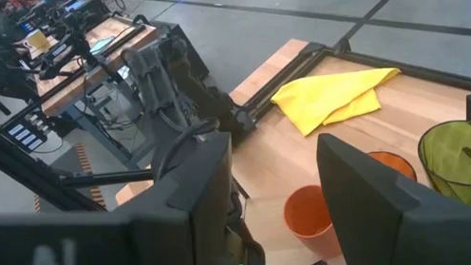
Rotating the picture 90 degrees counterclockwise, which would sit farther left, the green tumbler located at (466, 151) or the orange cup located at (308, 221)?
=> the green tumbler
Which way, left or right in the image, would the green tumbler be shoved if the orange cup were pushed straight into it?
=> right
If the orange cup were moved across to the opposite side of the gripper, which way would it go in the image, left or right?
=> left
In a y-up frame laid over the photo, is the y component of the offset vector from the orange cup toward the green tumbler negative or positive?
=> positive
